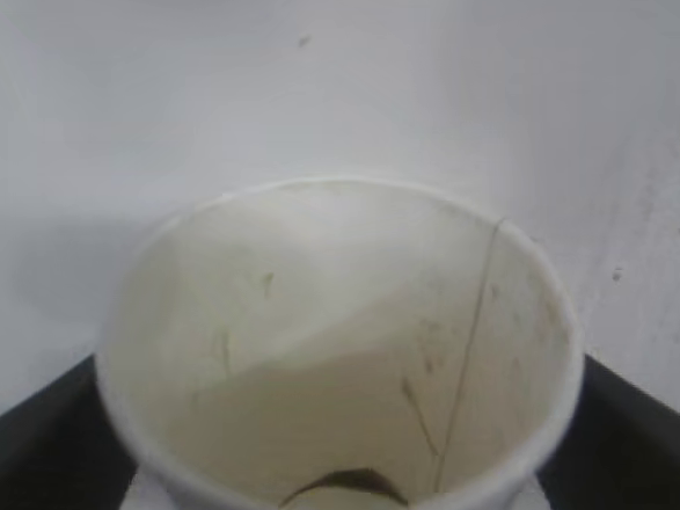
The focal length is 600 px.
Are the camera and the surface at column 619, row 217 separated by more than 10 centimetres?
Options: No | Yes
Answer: Yes
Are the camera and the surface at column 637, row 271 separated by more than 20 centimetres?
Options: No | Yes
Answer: No
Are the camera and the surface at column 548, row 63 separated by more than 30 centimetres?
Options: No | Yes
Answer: No
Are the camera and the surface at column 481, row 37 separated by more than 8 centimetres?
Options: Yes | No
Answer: Yes
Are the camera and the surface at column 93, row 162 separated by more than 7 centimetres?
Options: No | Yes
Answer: Yes
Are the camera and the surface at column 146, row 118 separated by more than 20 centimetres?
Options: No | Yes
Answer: No
